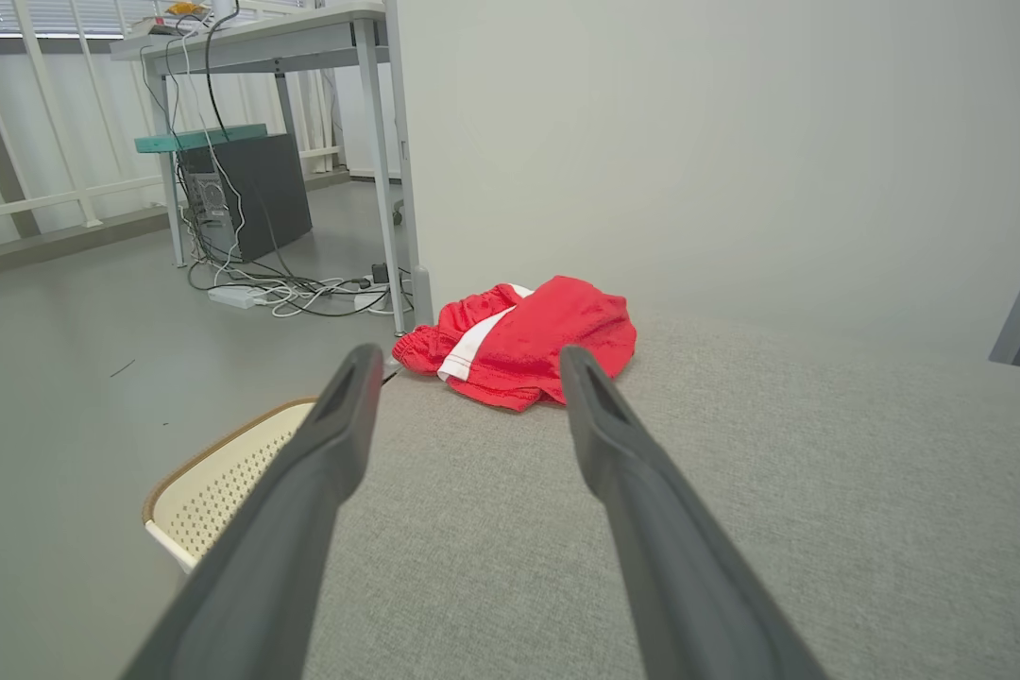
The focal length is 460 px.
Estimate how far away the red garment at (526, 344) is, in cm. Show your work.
Real size ≈ 20.6 cm
Edges: (402, 364), (633, 328)
Size in pixels = sqrt((633 - 402)^2 + (364 - 328)^2) = 234 px
Distance from the camera = focal length * real size / size in pixels = 460 * 20.6 / 234 = 40.5 cm
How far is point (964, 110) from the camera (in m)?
0.519
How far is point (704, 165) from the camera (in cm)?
68.3
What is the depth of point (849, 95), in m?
0.568
